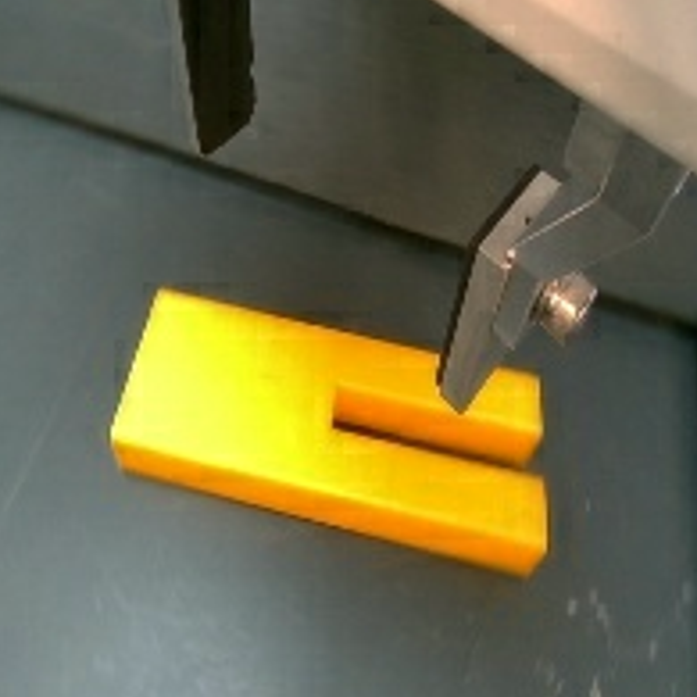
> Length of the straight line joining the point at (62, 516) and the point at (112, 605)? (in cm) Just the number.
3
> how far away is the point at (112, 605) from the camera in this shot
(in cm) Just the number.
18
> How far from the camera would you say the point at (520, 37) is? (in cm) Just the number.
7
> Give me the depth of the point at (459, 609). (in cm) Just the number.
20
